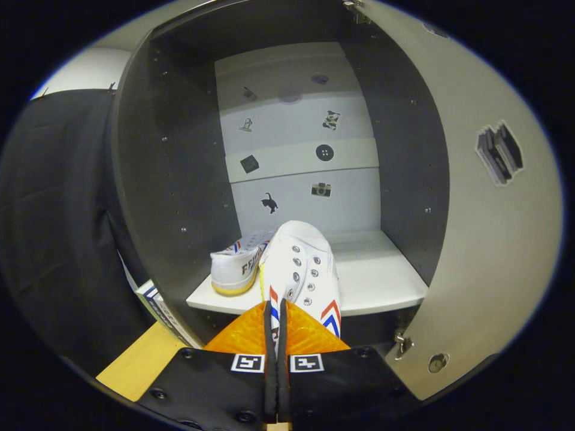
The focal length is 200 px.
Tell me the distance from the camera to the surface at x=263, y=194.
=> 44.3 cm
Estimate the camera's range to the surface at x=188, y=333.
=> 22.1 cm
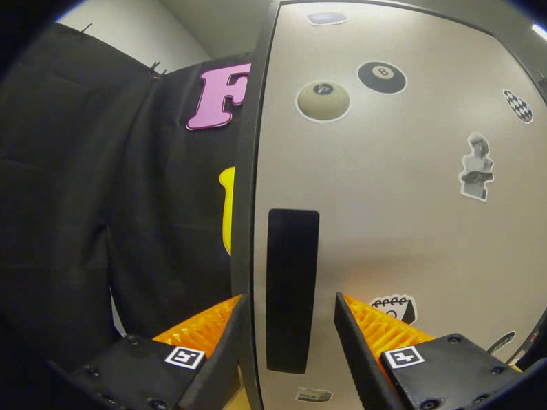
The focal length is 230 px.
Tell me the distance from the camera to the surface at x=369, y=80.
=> 15.6 cm
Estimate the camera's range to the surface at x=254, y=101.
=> 17.9 cm
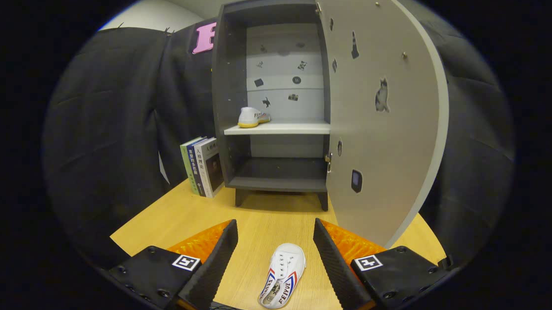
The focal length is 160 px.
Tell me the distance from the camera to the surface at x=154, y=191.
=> 81.7 cm
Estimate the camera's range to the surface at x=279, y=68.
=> 62.7 cm
